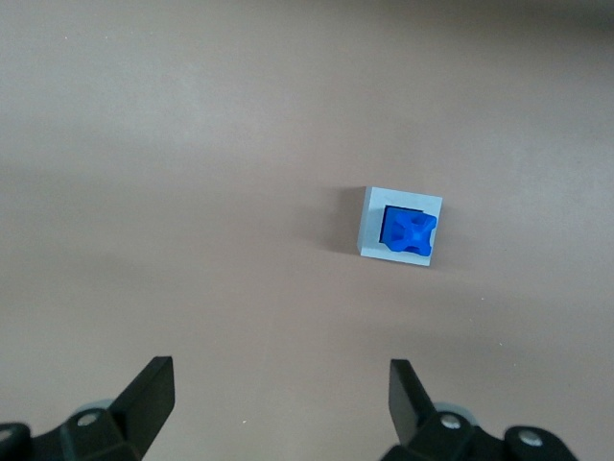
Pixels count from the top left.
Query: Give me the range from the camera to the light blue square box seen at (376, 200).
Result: Roughly 47.0 centimetres
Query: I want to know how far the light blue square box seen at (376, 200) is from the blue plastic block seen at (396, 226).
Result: Roughly 6.5 centimetres
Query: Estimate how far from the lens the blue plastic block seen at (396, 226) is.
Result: Roughly 41.5 centimetres
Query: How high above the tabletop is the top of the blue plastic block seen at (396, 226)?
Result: Roughly 14.9 centimetres
